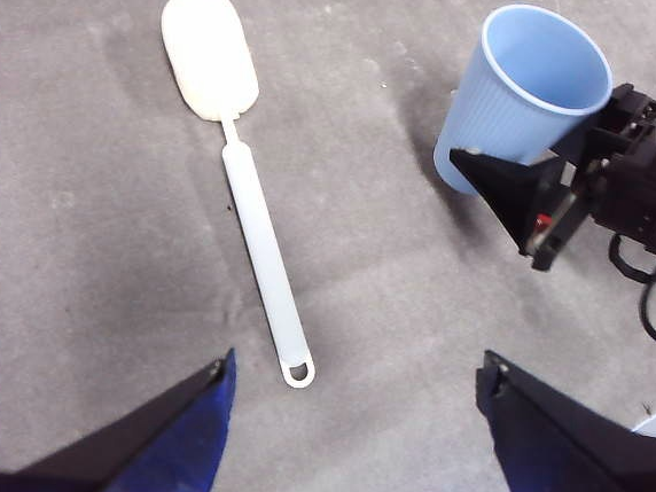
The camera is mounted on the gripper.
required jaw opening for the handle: 2 cm.
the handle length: 17 cm.
